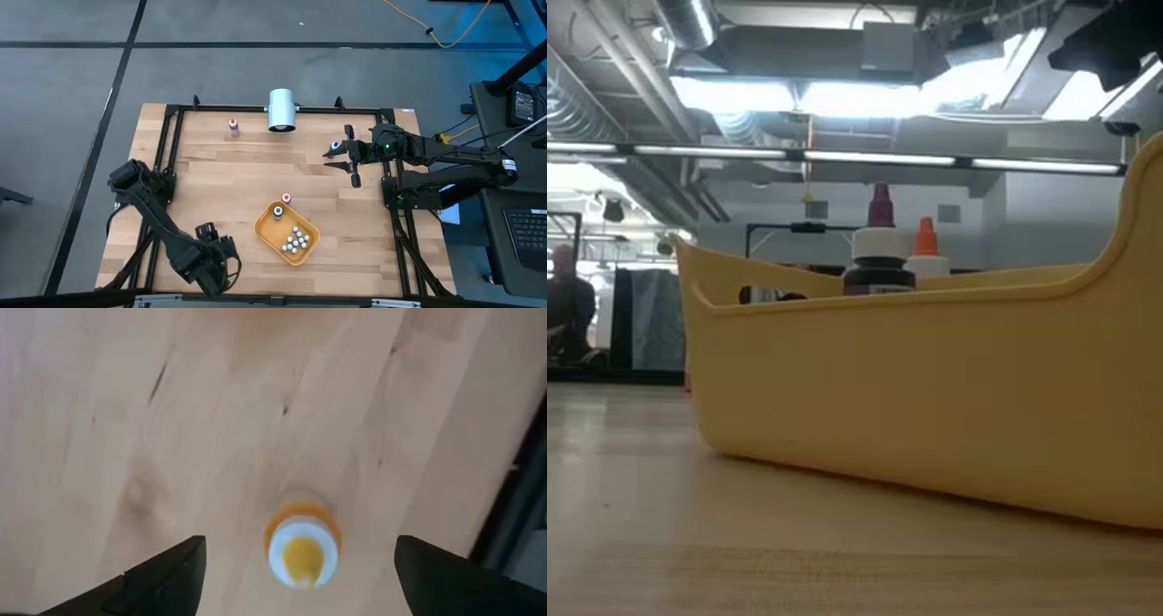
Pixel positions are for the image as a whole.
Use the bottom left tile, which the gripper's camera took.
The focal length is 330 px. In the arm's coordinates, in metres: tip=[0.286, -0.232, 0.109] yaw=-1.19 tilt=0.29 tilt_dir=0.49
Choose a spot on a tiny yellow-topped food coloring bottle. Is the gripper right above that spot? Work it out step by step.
Tiny yellow-topped food coloring bottle: at (304, 551)
Spot straight below the gripper: (286, 536)
Offset right in the picture ~ 0.006 m
Offset up in the picture ~ -0.006 m
Picture right, in the arm's axes = (cos(yaw), sin(yaw)) = (cos(-1.19), sin(-1.19)) = (0.372, -0.928)
Picture up, in the arm's axes = (-sin(yaw), cos(yaw)) = (0.928, 0.372)
Move = offset right * picture right + offset up * picture up = 0.006 * (0.372, -0.928) + (-0.006) * (0.928, 0.372) = (-0.003, -0.008) m
Target = tip + move = (0.286, -0.232) + (-0.003, -0.008) = (0.283, -0.240) m
Distance to move = sqrt((-0.003)**2 + (-0.008)**2) = 0.009 m
Lined up (within 0.02 m)? 0.009 < 0.02, so yes
